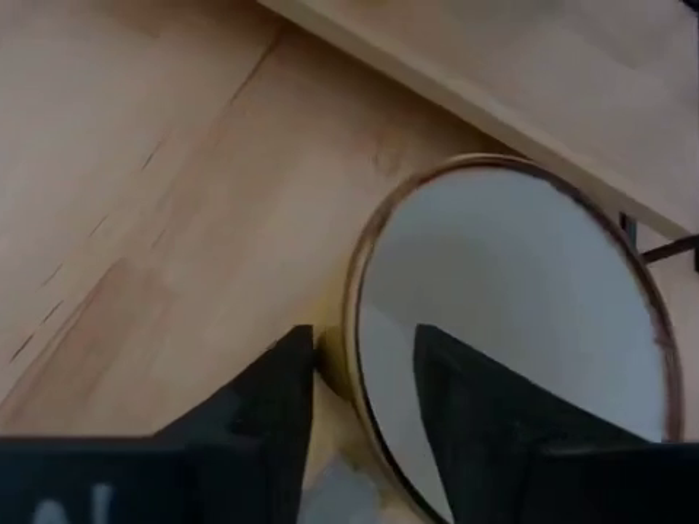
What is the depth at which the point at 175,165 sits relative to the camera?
0.699ft

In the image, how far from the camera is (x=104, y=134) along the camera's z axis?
20.4 centimetres

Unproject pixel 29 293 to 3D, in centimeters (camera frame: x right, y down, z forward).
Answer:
(-12.3, 1.2, 17.4)

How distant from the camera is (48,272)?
179 millimetres

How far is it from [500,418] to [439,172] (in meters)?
0.06

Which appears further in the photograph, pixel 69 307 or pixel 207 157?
pixel 207 157

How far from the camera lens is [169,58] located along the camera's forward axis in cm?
22.8

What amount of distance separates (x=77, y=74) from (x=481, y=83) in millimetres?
194

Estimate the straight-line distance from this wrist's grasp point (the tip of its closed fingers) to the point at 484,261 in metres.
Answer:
0.04

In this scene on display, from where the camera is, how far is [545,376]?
12.8cm

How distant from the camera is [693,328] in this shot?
1.057ft

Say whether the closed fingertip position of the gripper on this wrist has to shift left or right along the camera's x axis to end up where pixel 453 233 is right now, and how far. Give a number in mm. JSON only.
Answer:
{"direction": "right", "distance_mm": 22}

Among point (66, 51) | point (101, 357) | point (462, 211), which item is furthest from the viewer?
point (66, 51)

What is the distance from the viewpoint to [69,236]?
18.6 centimetres

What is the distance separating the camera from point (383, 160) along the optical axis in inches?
10.29

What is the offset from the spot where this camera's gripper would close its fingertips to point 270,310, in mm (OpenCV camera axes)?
(-41, 2, 101)

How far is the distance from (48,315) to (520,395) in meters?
0.17

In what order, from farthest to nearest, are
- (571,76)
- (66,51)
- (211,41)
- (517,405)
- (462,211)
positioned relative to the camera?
(571,76), (211,41), (66,51), (462,211), (517,405)

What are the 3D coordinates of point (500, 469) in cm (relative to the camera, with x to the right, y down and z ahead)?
(2.1, 2.9, 6.7)

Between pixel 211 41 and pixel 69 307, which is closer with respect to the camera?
pixel 69 307

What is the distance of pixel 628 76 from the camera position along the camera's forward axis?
301 millimetres

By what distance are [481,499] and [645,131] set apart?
29.0 centimetres

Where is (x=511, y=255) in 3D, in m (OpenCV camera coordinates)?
(0.044, -0.002, 0.131)

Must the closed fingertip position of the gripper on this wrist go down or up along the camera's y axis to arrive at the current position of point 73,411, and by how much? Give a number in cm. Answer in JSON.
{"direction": "down", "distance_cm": 3.5}

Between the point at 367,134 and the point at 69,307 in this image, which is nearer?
the point at 69,307

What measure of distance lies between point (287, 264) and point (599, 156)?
18.2 centimetres

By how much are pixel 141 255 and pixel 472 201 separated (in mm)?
140
